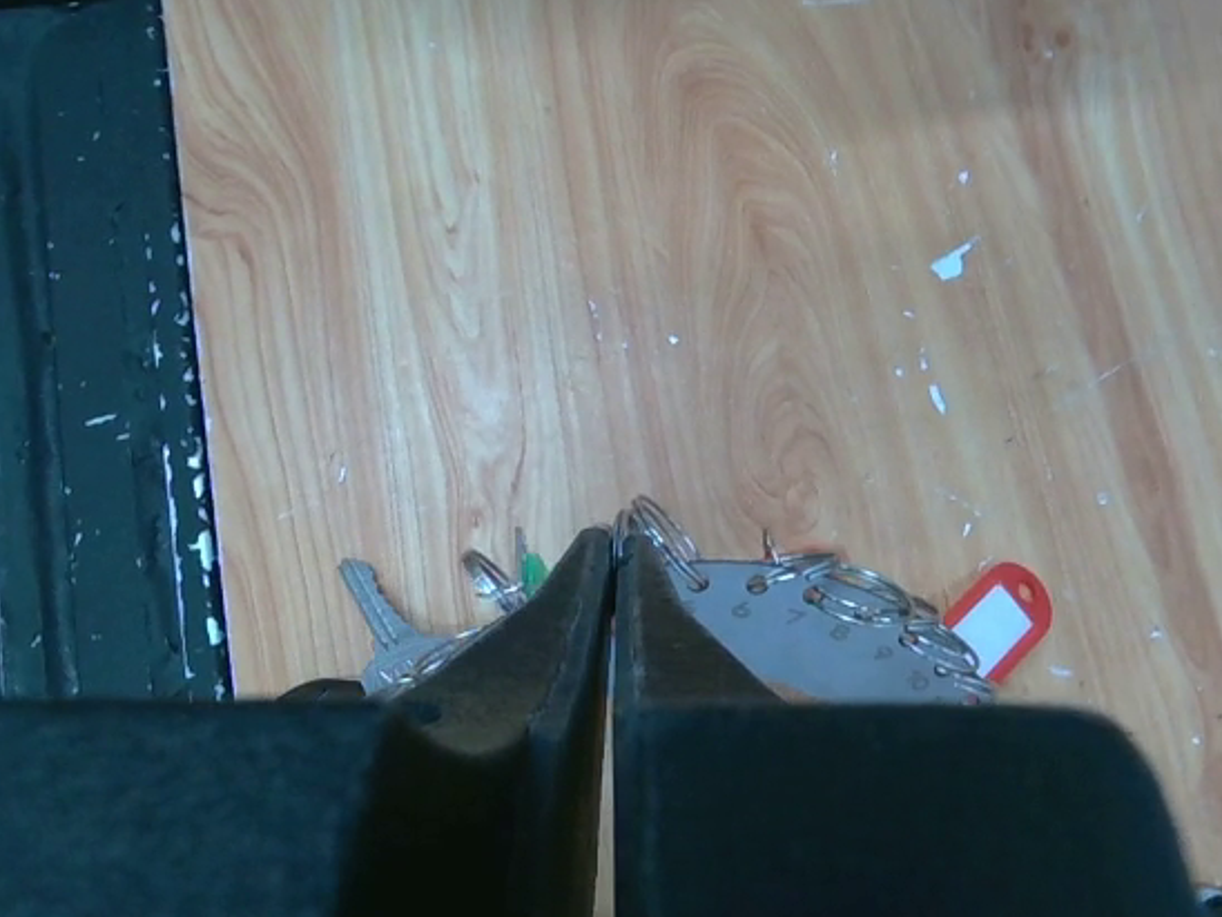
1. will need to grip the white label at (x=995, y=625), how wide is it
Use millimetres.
18 millimetres.
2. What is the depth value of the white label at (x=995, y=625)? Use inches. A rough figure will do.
9 inches.
